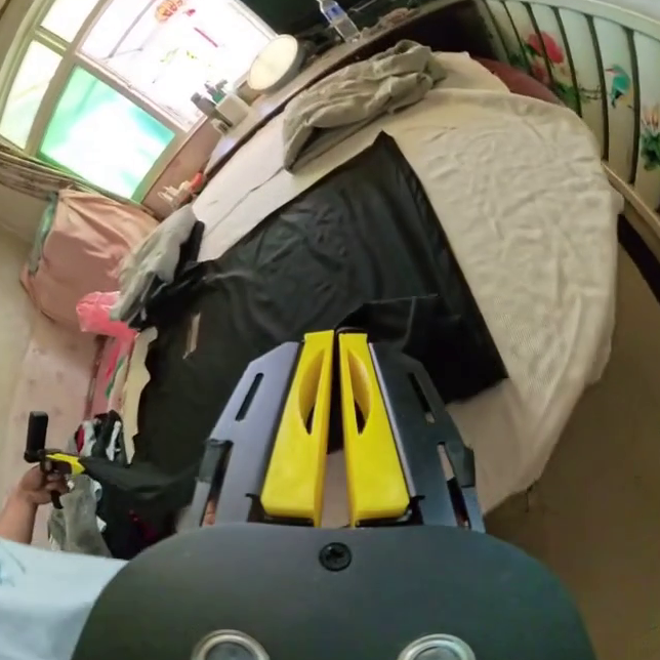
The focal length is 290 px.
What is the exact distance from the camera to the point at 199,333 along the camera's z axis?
58.4cm

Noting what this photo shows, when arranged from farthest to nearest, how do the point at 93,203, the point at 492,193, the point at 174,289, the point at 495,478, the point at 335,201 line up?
the point at 93,203, the point at 174,289, the point at 335,201, the point at 492,193, the point at 495,478

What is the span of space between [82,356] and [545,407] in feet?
10.196

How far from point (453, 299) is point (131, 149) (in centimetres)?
242.3

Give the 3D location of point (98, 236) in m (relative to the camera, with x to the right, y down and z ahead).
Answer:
(-1.658, -0.682, 1.609)

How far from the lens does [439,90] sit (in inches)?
15.86

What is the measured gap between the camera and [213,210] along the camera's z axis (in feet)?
2.900

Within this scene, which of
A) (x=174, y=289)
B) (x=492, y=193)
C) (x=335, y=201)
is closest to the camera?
(x=492, y=193)

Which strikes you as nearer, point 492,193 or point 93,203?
point 492,193

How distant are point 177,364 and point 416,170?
1.987 ft

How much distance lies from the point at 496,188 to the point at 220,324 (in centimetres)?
50.6

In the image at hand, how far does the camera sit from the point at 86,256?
5.196ft

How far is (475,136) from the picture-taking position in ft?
1.085

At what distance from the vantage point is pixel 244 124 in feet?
3.781

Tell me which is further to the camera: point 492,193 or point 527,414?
point 492,193

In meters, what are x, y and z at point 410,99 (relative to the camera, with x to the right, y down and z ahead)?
(0.155, -0.448, 0.442)

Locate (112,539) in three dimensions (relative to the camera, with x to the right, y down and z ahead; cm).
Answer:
(-57.9, 54.8, 50.0)

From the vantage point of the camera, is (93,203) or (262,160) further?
(93,203)

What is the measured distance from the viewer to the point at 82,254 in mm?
1563

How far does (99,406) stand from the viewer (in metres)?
1.558

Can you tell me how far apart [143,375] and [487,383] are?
86.0cm

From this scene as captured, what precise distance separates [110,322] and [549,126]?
1543mm

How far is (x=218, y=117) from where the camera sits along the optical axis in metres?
1.287
